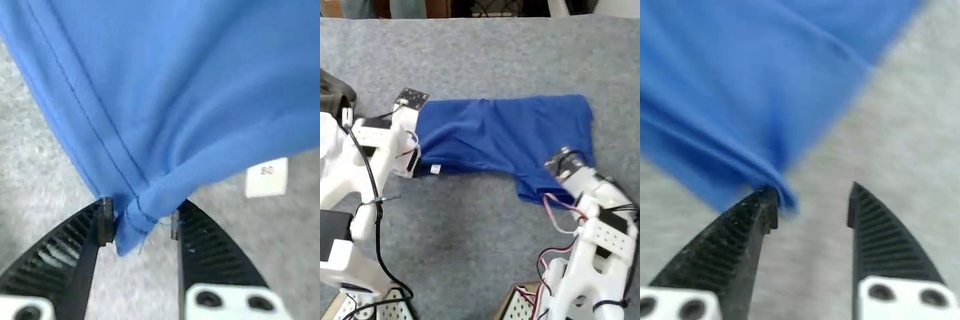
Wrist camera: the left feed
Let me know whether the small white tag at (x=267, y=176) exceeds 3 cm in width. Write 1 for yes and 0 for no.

0

